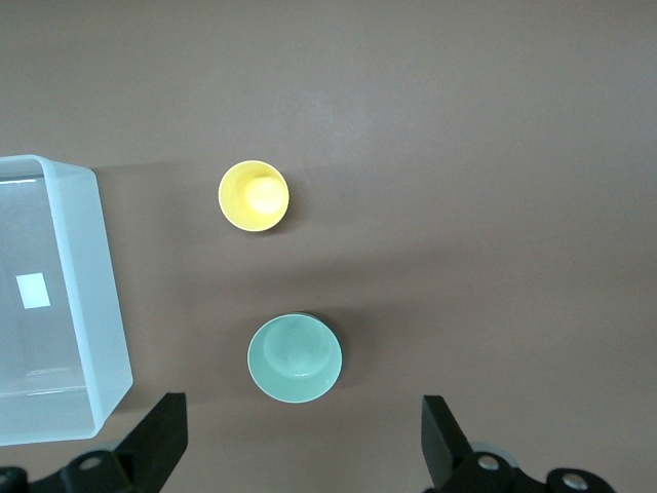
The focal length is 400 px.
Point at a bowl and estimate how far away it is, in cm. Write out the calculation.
Pixel: (295, 354)
Edges: (254, 378), (336, 337)
Size in pixels = sqrt((336 - 254)^2 + (378 - 337)^2) = 92 px
Actual size ≈ 12.1 cm
Depth = focal length * actual size / size in pixels = 400 * 12.1 / 92 = 52.6 cm
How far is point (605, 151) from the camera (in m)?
0.505
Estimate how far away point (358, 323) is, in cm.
54.2
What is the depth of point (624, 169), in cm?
50.9
